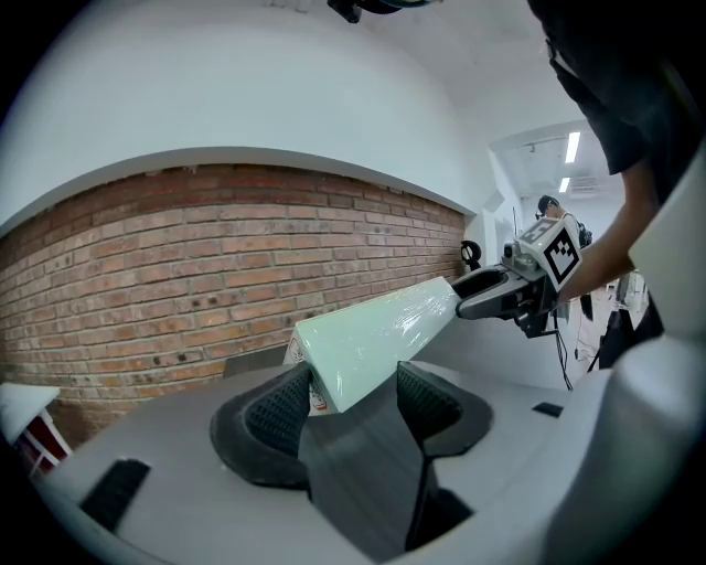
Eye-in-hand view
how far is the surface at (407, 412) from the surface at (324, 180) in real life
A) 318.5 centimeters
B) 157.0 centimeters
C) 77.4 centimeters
C
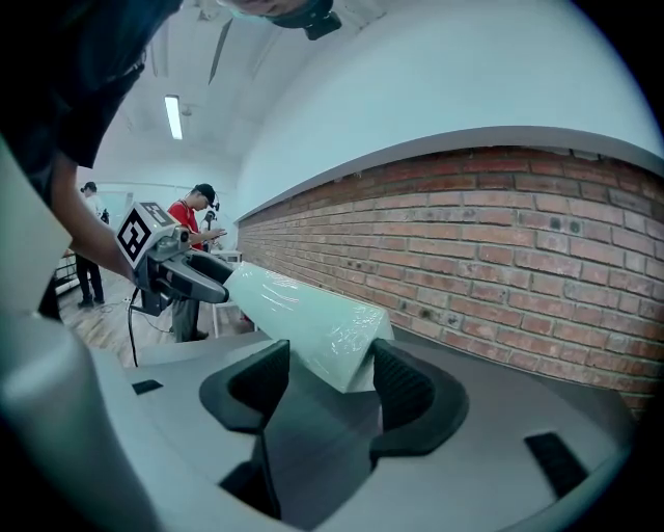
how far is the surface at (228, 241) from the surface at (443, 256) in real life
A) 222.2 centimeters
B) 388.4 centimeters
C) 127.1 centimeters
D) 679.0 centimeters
B
